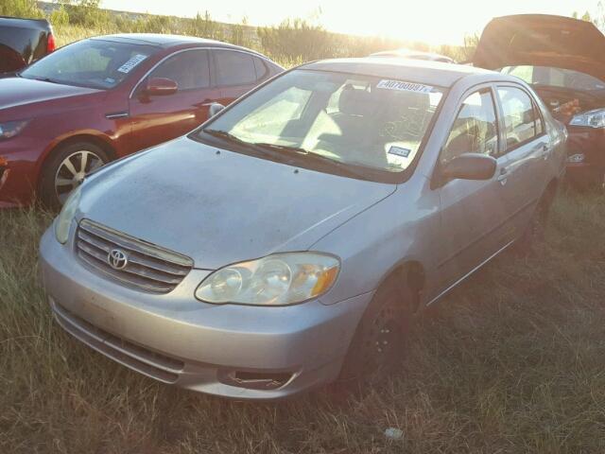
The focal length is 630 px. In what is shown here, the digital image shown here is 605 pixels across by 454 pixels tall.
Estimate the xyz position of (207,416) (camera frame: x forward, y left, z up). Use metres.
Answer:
(2.75, 0.42, -0.83)

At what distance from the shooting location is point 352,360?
9.23ft

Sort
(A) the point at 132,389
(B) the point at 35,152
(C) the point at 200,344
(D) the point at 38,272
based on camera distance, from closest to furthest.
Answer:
(C) the point at 200,344
(A) the point at 132,389
(D) the point at 38,272
(B) the point at 35,152

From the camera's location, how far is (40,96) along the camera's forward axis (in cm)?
504

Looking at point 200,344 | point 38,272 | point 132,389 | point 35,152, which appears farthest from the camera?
point 35,152

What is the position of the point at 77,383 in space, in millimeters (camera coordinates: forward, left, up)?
(2832, 1011, -705)

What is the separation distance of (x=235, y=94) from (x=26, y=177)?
2.46 metres

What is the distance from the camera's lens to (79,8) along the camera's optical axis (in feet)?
87.3

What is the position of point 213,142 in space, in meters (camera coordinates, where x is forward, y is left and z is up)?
(3.71, 0.53, 0.50)

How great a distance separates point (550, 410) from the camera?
3008 mm

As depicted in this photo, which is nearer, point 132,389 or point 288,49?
point 132,389

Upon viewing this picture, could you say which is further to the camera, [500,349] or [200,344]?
[500,349]

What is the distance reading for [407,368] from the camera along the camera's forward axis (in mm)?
3326

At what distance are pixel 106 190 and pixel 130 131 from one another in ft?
8.30

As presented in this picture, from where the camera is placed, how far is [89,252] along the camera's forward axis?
2783mm

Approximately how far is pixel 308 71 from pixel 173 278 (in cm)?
215

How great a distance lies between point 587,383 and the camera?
323 cm

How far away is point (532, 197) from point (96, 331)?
131 inches

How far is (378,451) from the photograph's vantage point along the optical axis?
2664 millimetres

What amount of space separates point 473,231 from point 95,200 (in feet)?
6.98

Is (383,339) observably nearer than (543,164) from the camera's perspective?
Yes

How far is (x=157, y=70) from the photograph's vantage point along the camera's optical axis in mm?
5797

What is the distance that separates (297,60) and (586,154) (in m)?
14.2
